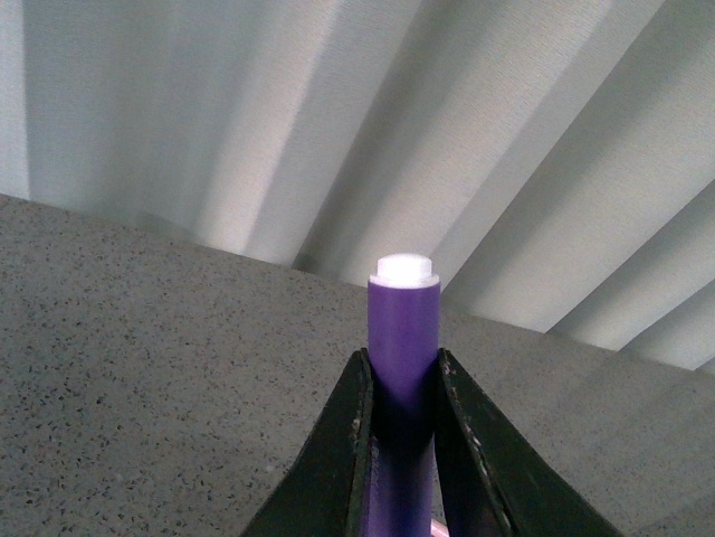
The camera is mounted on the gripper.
Estimate the camera's range to the spot at (570, 318). Round it.
Answer:
~0.52 meters.
For this image, is the spot at (615, 490) less than 0.7 meters away from the camera? (yes/no)
Answer:
Yes.
Does the spot at (85, 299) appear closer to the camera than the spot at (198, 217) in this picture? (yes/no)
Answer:
Yes.
What's the depth to the spot at (249, 180)? Round it.
Answer:
~0.34 meters.
Please report the distance between the lens and the spot at (714, 141). Round it.
Answer:
~0.37 meters.
